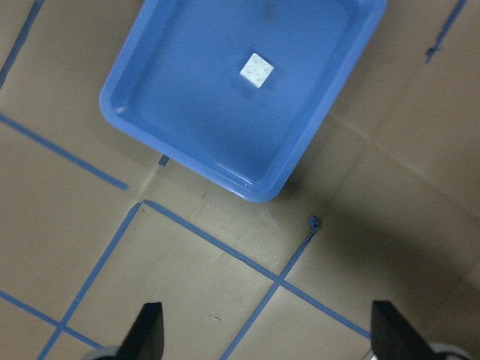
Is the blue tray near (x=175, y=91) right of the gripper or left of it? Left.
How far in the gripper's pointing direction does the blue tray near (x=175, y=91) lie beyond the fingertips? About 0.333 m.
